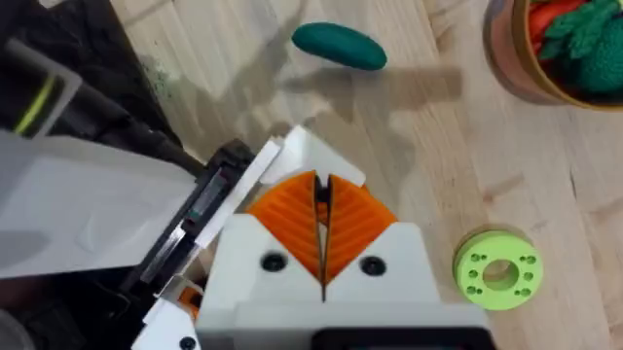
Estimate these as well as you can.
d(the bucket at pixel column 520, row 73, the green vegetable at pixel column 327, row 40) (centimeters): 16.4
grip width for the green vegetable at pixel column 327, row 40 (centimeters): 3.2
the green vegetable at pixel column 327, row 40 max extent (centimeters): 8.7
